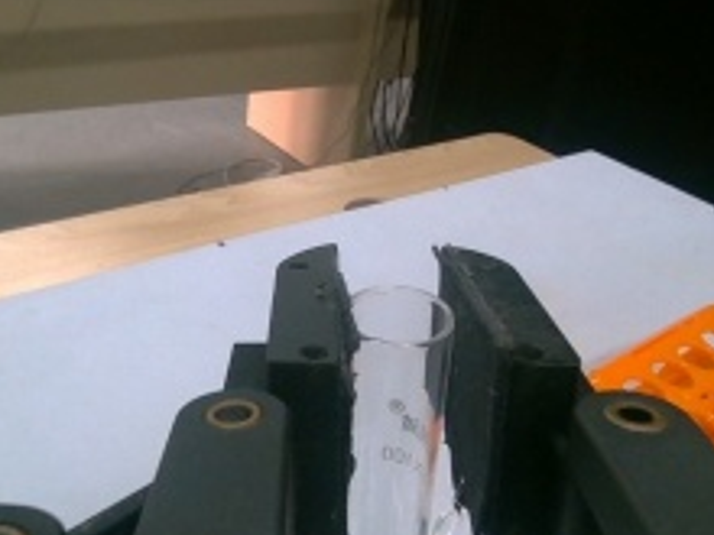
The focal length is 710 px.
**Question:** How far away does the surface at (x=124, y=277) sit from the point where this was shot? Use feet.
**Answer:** Its depth is about 1.3 ft.

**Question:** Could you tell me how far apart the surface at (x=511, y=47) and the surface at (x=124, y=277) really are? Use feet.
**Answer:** I get 4.2 ft.

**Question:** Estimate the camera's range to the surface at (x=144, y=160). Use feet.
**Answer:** It's about 6.9 ft away.

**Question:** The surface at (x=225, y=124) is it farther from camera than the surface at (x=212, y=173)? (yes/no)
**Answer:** Yes

